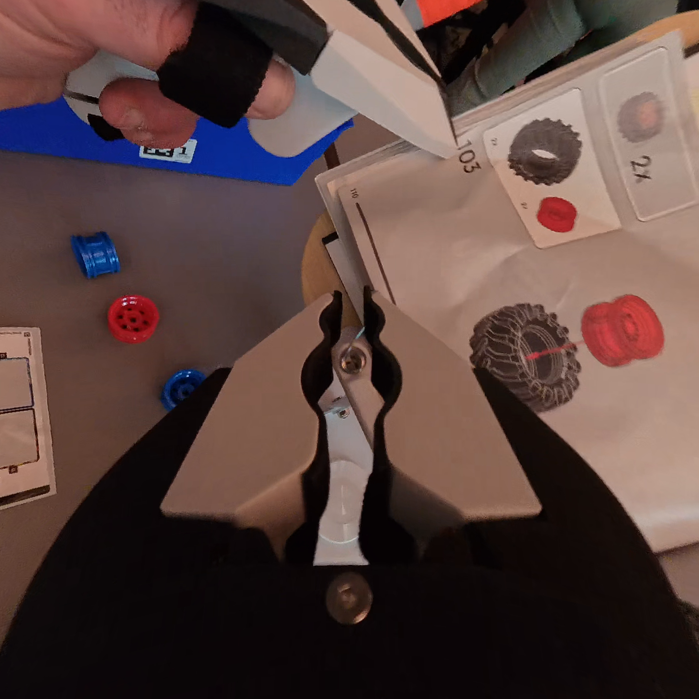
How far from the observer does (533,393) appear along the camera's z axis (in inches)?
5.52

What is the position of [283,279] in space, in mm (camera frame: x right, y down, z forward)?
(-62, -67, 361)

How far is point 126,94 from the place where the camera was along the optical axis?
13.3cm

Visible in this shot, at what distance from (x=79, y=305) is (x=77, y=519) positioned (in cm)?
25.6

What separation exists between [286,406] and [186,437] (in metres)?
0.021

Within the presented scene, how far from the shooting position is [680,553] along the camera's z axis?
0.130m

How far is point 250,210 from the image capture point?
365 mm

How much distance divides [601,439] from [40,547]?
0.942ft

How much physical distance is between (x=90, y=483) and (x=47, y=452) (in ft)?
0.101

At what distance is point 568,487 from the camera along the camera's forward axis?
0.225 ft

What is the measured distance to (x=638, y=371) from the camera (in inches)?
5.33

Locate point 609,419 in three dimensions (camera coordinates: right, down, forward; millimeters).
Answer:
(91, 24, 136)

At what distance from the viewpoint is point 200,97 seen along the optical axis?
114 mm

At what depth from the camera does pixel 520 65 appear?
1120 millimetres

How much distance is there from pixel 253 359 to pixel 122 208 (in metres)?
0.281

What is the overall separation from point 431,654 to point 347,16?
14.8cm

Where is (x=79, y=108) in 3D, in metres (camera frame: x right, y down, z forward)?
(-0.111, -0.100, 0.154)

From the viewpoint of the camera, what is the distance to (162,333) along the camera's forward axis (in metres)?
0.290
